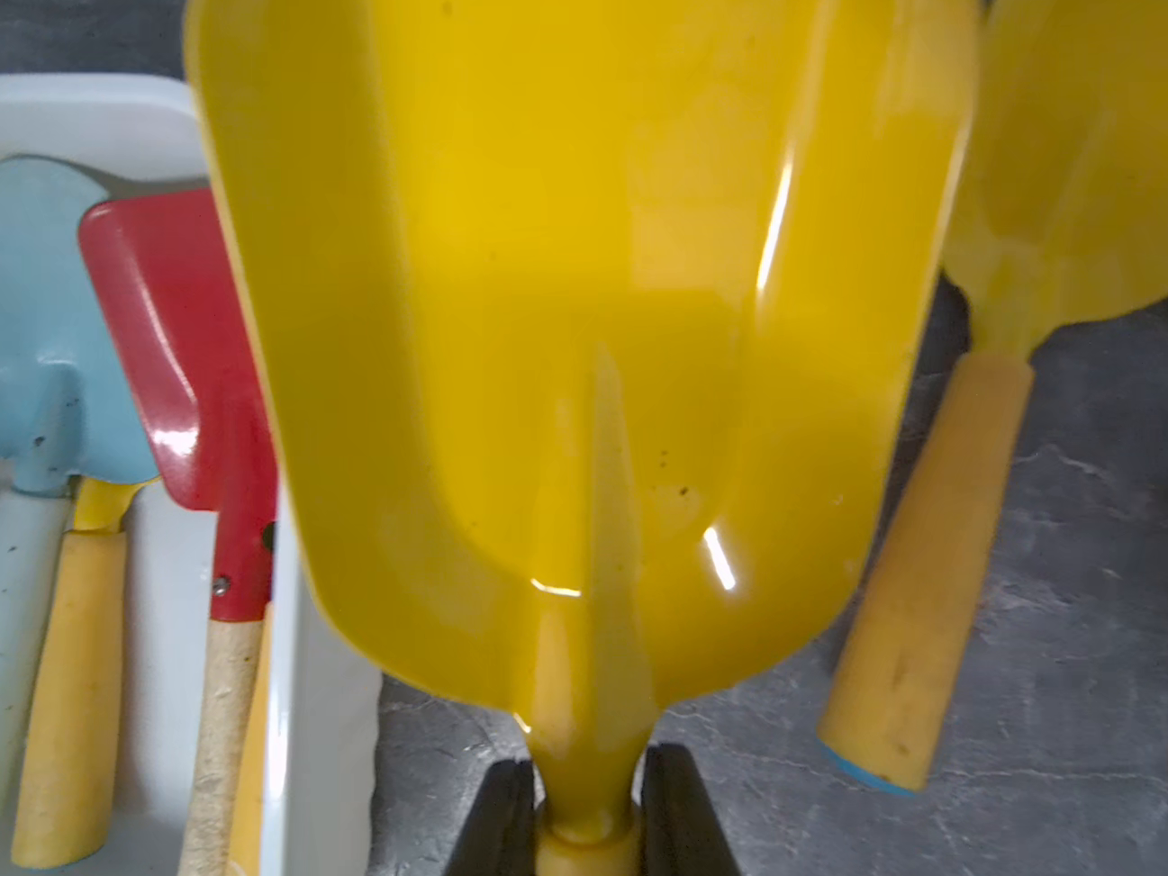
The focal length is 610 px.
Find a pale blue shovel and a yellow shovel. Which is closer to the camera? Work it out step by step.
Pale blue shovel: pixel (13, 385), depth ~ 19.1 cm
Yellow shovel: pixel (1159, 48), depth ~ 13.9 cm
Depths: 13.9 < 19.1
Closer to the camera: yellow shovel
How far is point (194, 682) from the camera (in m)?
0.212
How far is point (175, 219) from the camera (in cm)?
16.8
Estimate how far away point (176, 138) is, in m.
0.149
